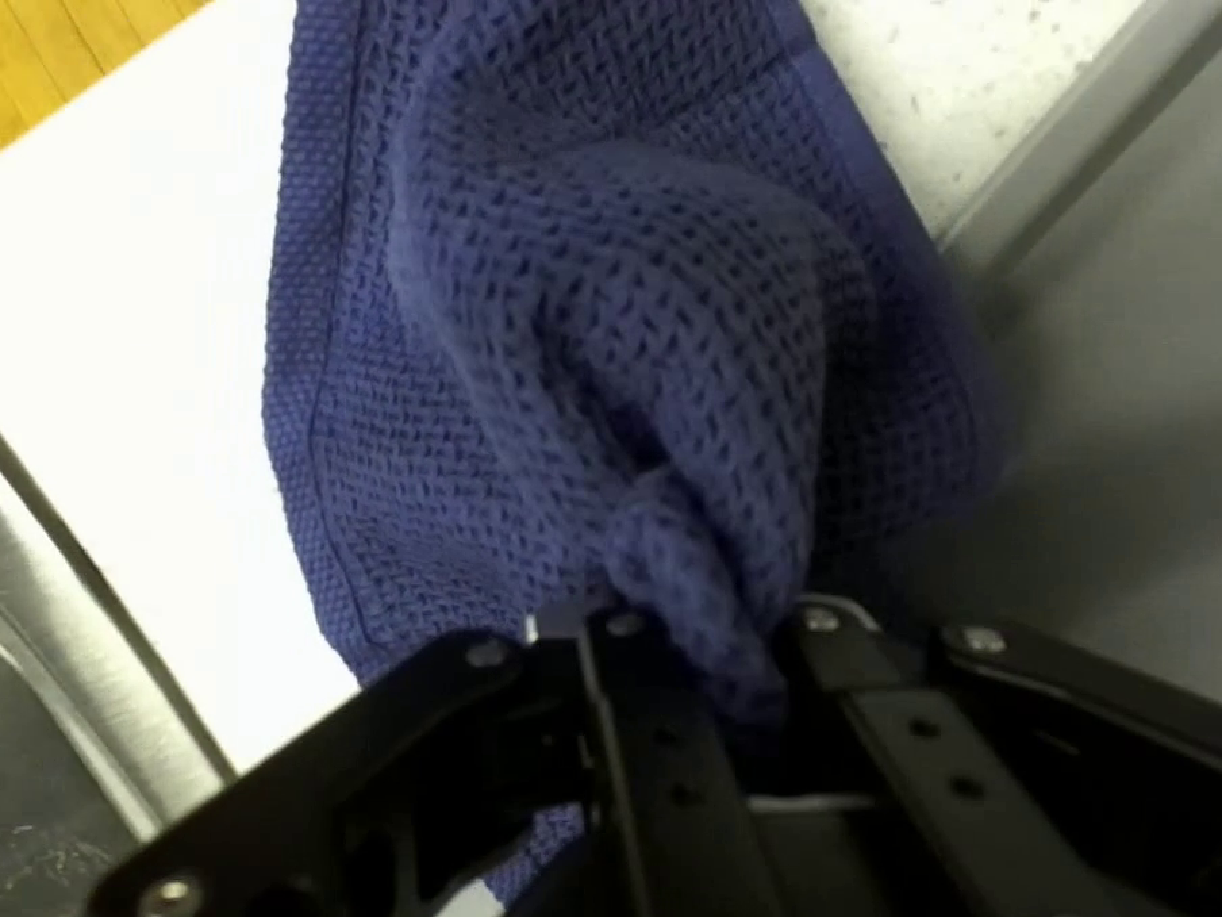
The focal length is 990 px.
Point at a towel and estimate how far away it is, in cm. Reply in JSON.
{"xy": [611, 326], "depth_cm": 13.9}
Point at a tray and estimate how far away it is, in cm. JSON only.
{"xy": [1192, 311], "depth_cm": 21.0}
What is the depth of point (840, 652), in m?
0.12
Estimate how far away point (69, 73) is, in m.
1.11
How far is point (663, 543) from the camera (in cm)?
12.9
